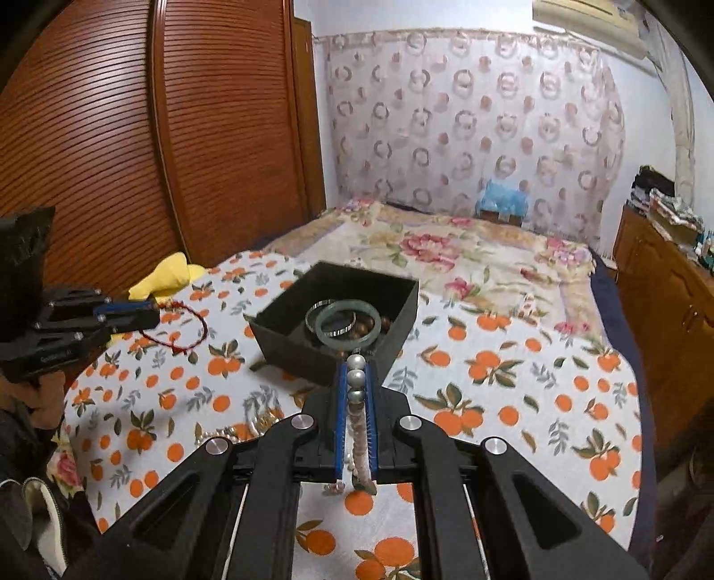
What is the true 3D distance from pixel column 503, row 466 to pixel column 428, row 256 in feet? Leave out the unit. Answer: 3.4
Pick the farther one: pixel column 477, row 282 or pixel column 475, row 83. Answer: pixel column 475, row 83
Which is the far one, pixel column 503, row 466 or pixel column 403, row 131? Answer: pixel column 403, row 131
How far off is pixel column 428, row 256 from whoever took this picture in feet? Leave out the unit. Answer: 3.4
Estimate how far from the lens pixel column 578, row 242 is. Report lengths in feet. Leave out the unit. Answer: 4.9
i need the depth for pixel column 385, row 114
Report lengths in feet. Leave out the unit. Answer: 5.7
